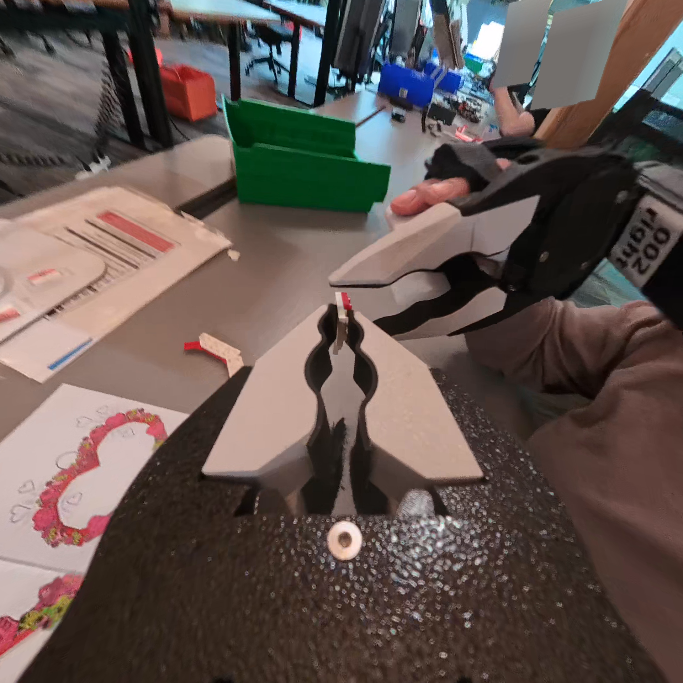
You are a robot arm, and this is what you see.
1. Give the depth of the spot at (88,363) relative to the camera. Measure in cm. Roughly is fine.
28
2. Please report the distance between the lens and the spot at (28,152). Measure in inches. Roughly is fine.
66
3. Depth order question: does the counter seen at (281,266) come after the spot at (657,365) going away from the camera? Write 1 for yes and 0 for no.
1
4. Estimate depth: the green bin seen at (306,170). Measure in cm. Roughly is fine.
49
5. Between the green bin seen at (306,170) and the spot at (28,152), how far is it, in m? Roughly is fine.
2.29
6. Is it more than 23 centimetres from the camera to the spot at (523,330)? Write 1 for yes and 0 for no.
1
